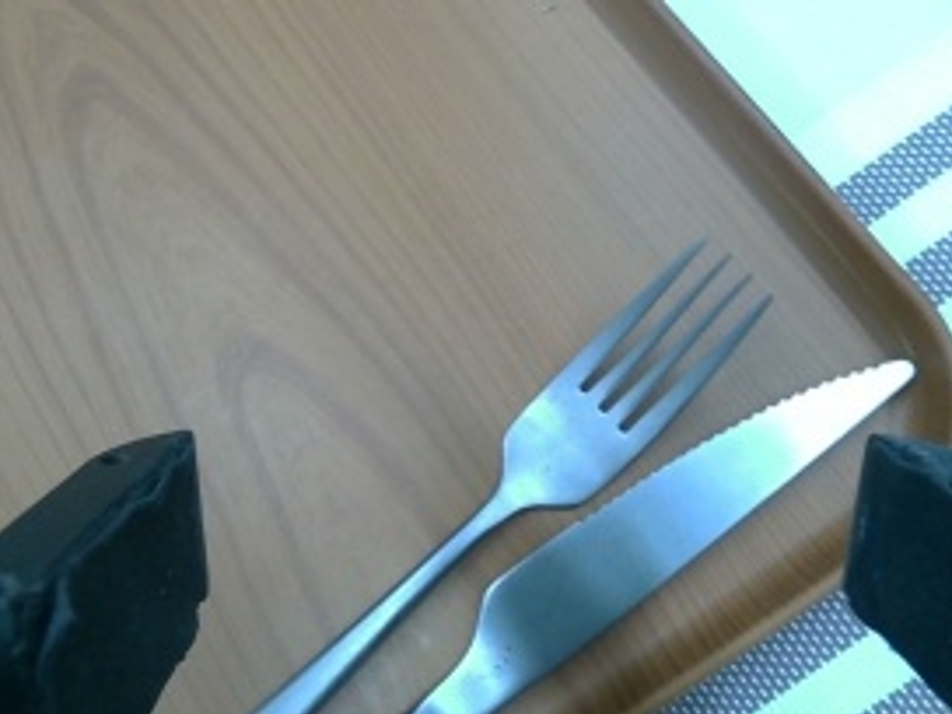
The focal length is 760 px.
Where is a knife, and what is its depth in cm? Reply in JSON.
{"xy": [586, 579], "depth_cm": 15.5}
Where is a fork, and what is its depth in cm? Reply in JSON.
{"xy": [603, 407], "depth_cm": 16.3}
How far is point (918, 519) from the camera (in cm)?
8.1
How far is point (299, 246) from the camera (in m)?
0.181
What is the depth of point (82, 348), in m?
0.187
